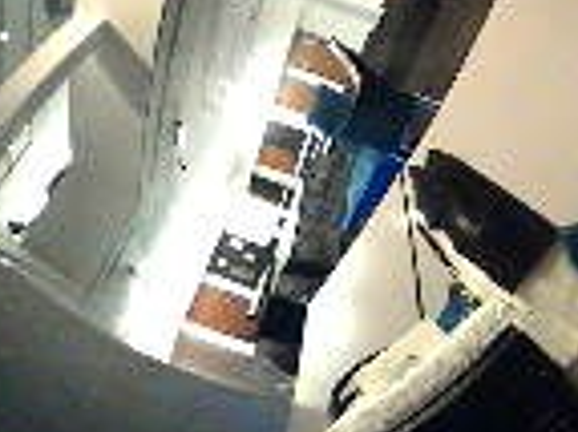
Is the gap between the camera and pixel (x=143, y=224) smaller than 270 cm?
Nope.
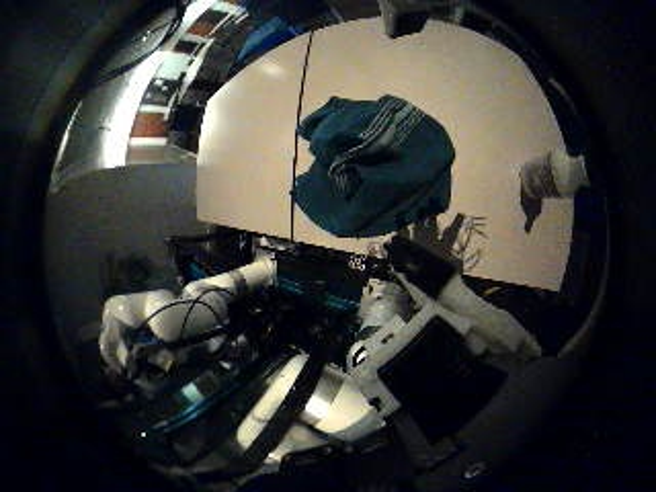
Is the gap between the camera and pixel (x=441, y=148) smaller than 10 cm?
Nope.
